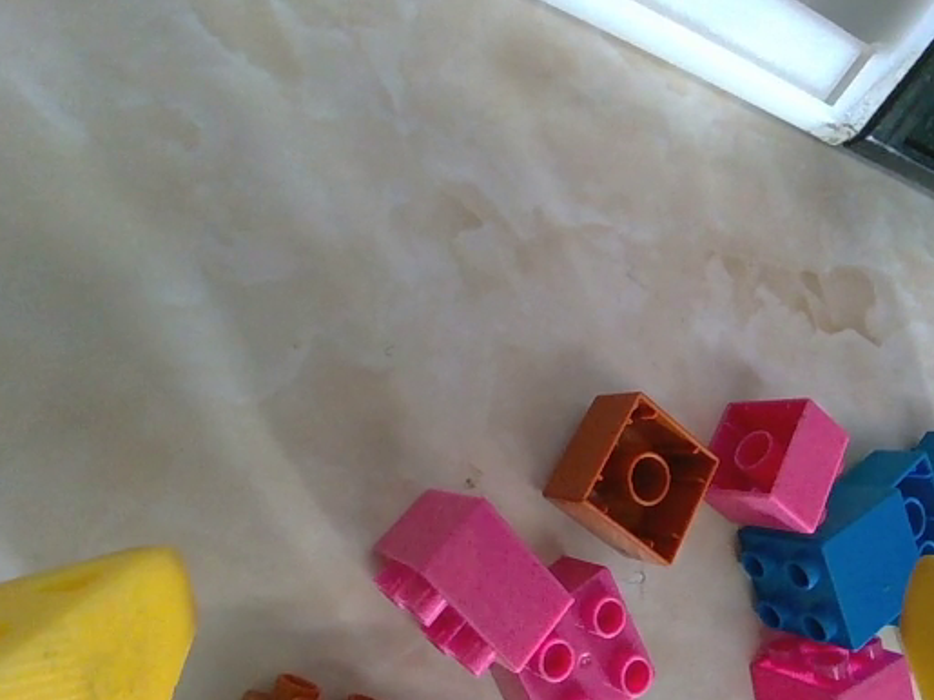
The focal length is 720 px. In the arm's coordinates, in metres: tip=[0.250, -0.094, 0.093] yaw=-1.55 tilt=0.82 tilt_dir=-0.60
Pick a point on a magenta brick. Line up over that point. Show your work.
Magenta brick: pixel (592, 668)
Spot straight below the gripper: (359, 534)
Error right in the image ~ 0.050 m
Error up in the image ~ -0.031 m
Image right, in the arm's axes = (cos(yaw), sin(yaw)) = (cos(-1.55), sin(-1.55)) = (0.021, -1.000)
Image up, in the arm's axes = (-sin(yaw), cos(yaw)) = (1.000, 0.021)
Move = error right * image right + error up * image up = 0.050 * (0.021, -1.000) + (-0.031) * (1.000, 0.021) = (-0.030, -0.051) m
Goal = tip + move = (0.250, -0.094) + (-0.030, -0.051) = (0.220, -0.145) m
Distance to move = sqrt((-0.030)**2 + (-0.051)**2) = 0.059 m
Lined up already (within 0.02 m)? 0.059 >= 0.02, so no
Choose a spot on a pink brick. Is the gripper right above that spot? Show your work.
Pink brick: pixel (486, 602)
Spot straight below the gripper: (359, 534)
Error right in the image ~ 0.017 m
Error up in the image ~ -0.011 m
Image right, in the arm's axes = (cos(yaw), sin(yaw)) = (cos(-1.55), sin(-1.55)) = (0.021, -1.000)
Image up, in the arm's axes = (-sin(yaw), cos(yaw)) = (1.000, 0.021)
Move = error right * image right + error up * image up = 0.017 * (0.021, -1.000) + (-0.011) * (1.000, 0.021) = (-0.011, -0.017) m
Goal = tip + move = (0.250, -0.094) + (-0.011, -0.017) = (0.239, -0.111) m
Distance to move = sqrt((-0.011)**2 + (-0.017)**2) = 0.02025 m
Lined up (within 0.02 m)? 0.02025 >= 0.02, so no
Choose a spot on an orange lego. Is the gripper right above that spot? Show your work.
Orange lego: pixel (632, 477)
Spot straight below the gripper: (359, 534)
Error right in the image ~ 0.066 m
Error up in the image ~ 0.013 m
Image right, in the arm's axes = (cos(yaw), sin(yaw)) = (cos(-1.55), sin(-1.55)) = (0.021, -1.000)
Image up, in the arm's axes = (-sin(yaw), cos(yaw)) = (1.000, 0.021)
Move = error right * image right + error up * image up = 0.066 * (0.021, -1.000) + 0.013 * (1.000, 0.021) = (0.014, -0.066) m
Goal = tip + move = (0.250, -0.094) + (0.014, -0.066) = (0.264, -0.160) m
Distance to move = sqrt(0.014**2 + (-0.066)**2) = 0.067 m
Lined up (within 0.02 m)? 0.067 >= 0.02, so no
